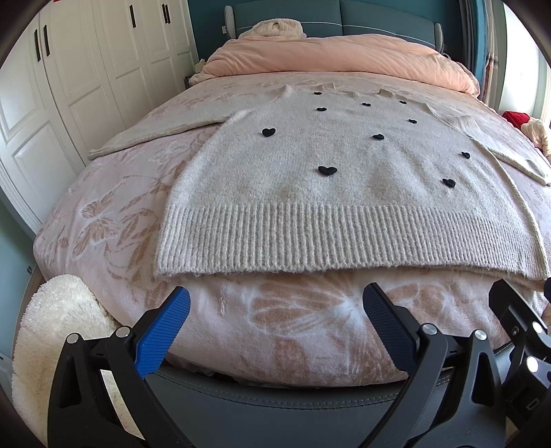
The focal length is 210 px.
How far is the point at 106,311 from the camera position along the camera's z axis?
0.496ft

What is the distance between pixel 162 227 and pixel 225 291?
0.079 metres

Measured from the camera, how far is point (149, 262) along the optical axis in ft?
0.552

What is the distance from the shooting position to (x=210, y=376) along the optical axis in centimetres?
13.7

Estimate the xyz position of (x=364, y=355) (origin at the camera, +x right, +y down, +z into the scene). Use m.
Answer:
(0.062, 0.090, 0.115)

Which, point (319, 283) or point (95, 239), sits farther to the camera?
point (95, 239)

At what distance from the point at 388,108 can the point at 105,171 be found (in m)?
0.595

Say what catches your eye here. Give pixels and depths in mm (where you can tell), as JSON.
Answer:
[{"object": "peach duvet", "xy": [338, 58], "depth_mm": 724}, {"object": "white wardrobe", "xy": [75, 79]}, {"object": "beige knit sweater", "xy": [344, 186], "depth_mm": 192}, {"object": "pink floral blanket", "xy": [114, 214], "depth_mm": 216}, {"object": "bed", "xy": [269, 331], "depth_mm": 132}]

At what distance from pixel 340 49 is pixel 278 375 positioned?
3.707ft

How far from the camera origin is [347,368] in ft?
0.376

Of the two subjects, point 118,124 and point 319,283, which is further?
point 118,124

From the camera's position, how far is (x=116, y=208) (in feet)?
0.727

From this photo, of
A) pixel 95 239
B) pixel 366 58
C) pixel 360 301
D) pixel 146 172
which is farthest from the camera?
pixel 366 58

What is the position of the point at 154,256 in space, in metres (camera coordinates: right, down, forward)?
(-0.111, 0.030, 0.172)

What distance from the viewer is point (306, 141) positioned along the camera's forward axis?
262 millimetres

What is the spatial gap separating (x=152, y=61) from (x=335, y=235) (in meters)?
1.773

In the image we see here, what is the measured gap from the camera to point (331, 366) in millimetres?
117

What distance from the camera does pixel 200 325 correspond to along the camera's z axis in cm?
13.6
